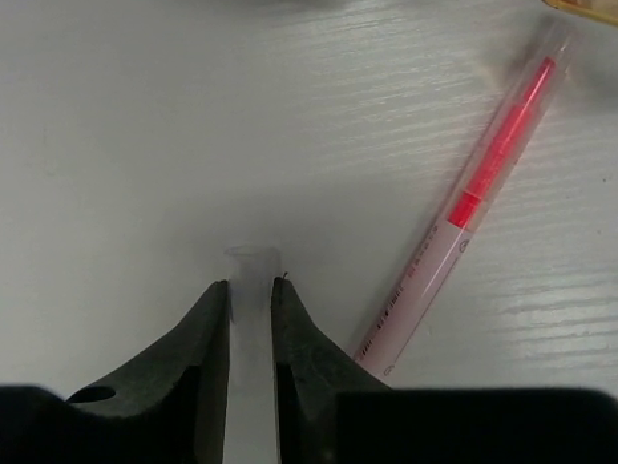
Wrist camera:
Check: pixel (33, 303) nearer than 9 centimeters to camera? Yes or no?
Answer: No.
I need to know: is the red pen at (468, 202) over 10 centimeters from the camera? Yes or no?
Answer: Yes.
I'd like to know which is nearer the camera: pixel (101, 372) or pixel (483, 196).
Answer: Pixel (483, 196).
How far is pixel (282, 19) from me, looking through this camera in centimetres? Roughly is fine.
Answer: About 14 centimeters.
depth from camera for pixel (181, 76)
Give it in centimetres. Roughly is fine.
Answer: About 14 centimeters.
Estimate how far from the lens pixel (339, 24) is. Give it in centimetres. Roughly is fine.
Answer: About 14 centimeters.
